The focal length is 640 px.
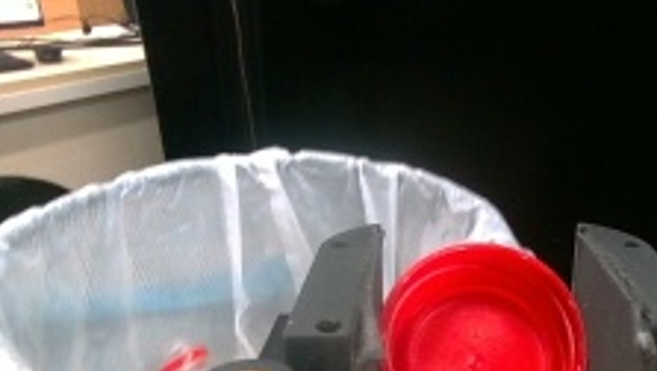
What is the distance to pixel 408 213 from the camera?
0.368 m

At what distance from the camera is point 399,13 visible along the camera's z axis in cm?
143.9

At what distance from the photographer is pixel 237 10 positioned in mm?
1505

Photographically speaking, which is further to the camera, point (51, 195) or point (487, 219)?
point (51, 195)

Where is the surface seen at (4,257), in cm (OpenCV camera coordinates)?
(-14.0, 3.2, 29.8)

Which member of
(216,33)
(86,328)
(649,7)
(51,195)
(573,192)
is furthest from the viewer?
(216,33)

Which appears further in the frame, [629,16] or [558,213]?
[558,213]

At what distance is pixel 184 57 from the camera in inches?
57.54

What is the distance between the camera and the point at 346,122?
5.244 ft

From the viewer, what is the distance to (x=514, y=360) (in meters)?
0.091

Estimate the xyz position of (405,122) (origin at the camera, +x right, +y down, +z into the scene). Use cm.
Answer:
(18.4, -14.7, 150.7)

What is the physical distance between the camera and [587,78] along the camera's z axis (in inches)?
48.35

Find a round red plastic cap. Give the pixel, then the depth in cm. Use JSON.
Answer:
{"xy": [478, 345], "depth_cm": 9.3}

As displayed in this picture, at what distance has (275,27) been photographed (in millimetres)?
1631

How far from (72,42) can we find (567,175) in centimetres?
146.7

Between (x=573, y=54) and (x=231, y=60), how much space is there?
76.6 centimetres

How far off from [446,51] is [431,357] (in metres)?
1.364

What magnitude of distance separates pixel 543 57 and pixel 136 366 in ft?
3.625
